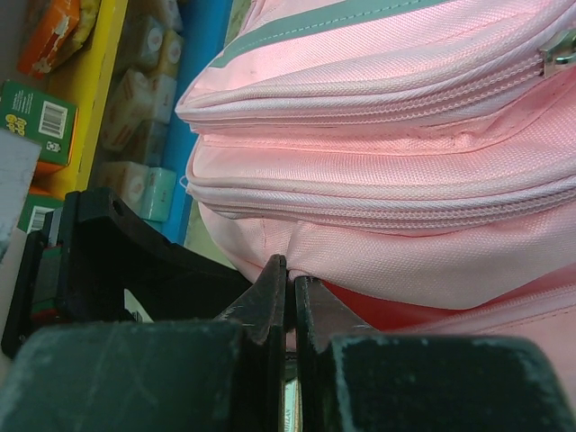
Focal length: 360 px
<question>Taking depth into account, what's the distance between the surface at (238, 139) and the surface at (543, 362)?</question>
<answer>126 mm.</answer>
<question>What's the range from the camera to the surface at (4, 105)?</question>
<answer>343 mm.</answer>
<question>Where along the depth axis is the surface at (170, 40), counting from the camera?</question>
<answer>516 mm.</answer>
